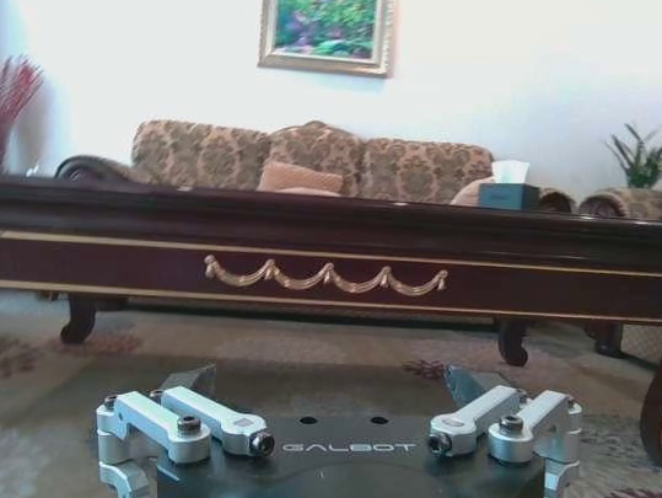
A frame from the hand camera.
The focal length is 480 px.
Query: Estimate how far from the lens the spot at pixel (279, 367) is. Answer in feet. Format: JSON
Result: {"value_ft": 4.9}
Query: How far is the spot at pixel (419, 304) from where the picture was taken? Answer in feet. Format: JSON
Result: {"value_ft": 3.0}
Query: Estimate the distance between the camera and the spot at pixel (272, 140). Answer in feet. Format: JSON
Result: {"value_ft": 9.0}
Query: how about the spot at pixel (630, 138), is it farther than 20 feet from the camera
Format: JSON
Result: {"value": false}
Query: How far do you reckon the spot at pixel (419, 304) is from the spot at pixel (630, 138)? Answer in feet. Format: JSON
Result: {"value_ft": 9.6}
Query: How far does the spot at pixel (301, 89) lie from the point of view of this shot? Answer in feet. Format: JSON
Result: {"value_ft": 9.7}
